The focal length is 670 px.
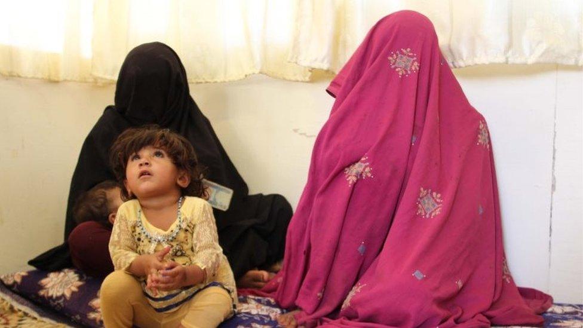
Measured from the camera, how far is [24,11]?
8.61ft

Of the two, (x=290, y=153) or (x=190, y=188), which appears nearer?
(x=190, y=188)

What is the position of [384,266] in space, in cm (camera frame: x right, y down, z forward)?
(25, 27, 178)

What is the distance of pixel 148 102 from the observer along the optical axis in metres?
2.31

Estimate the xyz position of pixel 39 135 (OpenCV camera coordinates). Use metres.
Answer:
(-1.02, -0.11, 2.71)

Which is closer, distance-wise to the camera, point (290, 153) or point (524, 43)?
point (524, 43)

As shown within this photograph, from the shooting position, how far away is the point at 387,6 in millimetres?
2283

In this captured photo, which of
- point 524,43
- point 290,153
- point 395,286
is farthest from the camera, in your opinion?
point 290,153

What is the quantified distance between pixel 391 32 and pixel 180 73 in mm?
779

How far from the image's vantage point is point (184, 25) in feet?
8.61

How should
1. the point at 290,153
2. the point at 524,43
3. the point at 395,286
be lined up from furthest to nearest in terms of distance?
the point at 290,153, the point at 524,43, the point at 395,286

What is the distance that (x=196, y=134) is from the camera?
2412 mm

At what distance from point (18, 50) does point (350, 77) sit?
138 cm

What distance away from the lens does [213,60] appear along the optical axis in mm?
2604

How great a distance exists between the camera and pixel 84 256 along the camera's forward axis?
6.90 ft

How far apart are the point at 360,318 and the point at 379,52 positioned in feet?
2.62

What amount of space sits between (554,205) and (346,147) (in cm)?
74

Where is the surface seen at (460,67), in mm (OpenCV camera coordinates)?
(550, -314, 2189)

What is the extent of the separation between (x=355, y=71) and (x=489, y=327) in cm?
83

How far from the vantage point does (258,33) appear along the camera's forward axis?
8.36 feet

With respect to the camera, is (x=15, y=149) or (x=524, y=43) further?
(x=15, y=149)

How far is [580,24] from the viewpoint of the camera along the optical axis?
2051 millimetres

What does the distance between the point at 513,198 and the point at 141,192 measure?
3.93 ft
